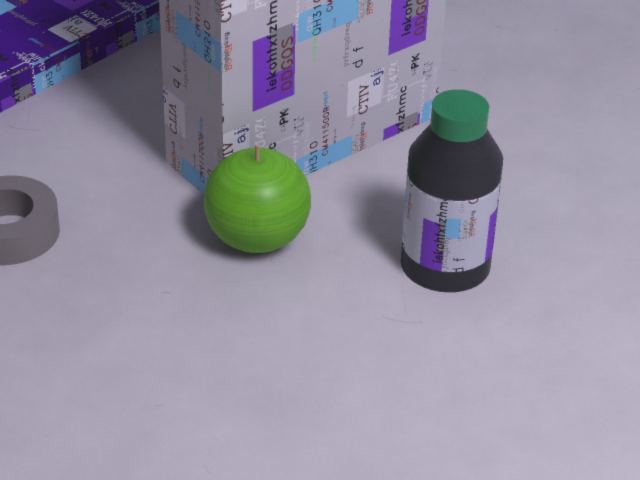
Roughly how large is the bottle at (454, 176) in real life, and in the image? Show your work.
Actual span ≈ 11.5 cm
Edge pixels: (445, 291), (461, 89)
Span in pixels = √((461 − 445)² + (291 − 89)²) = 203 px
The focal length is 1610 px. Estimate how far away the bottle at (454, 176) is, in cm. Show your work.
Distance = focal length × actual span ÷ span in pixels = 1610 × 11.5 ÷ 203 = 91.2 cm
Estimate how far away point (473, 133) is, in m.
0.839
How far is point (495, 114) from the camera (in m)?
1.028
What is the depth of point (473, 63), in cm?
107.4
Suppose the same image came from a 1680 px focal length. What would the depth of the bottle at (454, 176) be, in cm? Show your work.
Distance = focal length × actual span ÷ span in pixels = 1680 × 11.5 ÷ 203 = 95.2 cm
